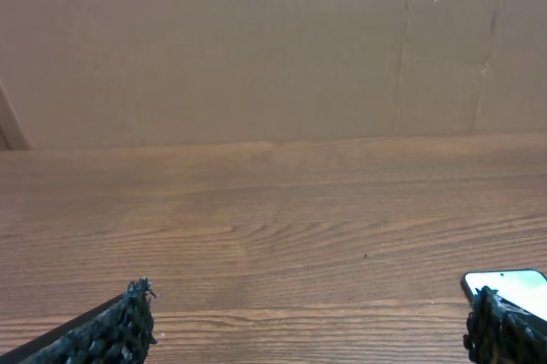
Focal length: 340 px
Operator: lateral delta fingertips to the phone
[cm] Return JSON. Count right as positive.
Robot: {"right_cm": 18.7}
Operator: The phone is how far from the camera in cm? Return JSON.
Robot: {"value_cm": 29.9}
